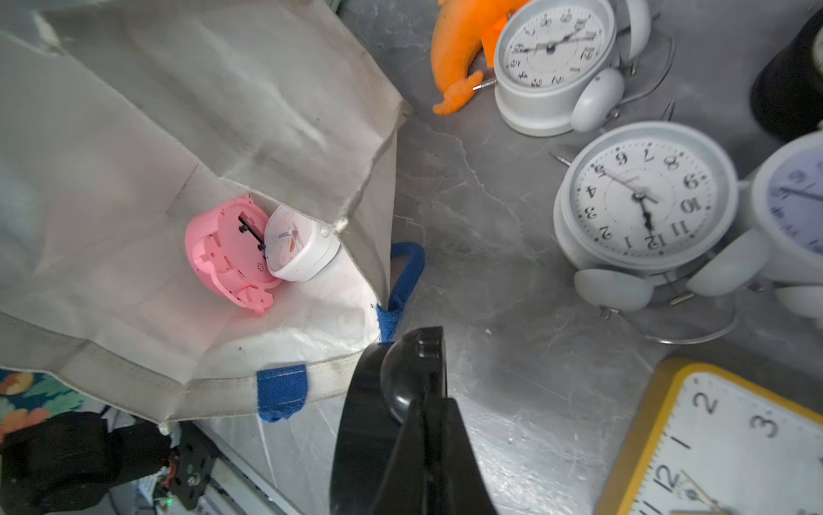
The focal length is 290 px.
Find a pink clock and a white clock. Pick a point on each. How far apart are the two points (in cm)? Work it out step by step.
Pink clock: at (228, 254), depth ≈ 30.0 cm
White clock: at (298, 249), depth ≈ 32.3 cm
Offset across the image ≈ 6.5 cm
Depth offset = 32.3 - 30.0 = 2.3 cm
Distance = √(offset across the image² + depth offset²) = √(6.5² + 2.3²) = 6.9 cm
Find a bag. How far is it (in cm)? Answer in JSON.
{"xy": [178, 112], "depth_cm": 14.0}
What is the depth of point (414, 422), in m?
0.084
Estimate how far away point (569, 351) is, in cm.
24.4
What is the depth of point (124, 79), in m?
0.128
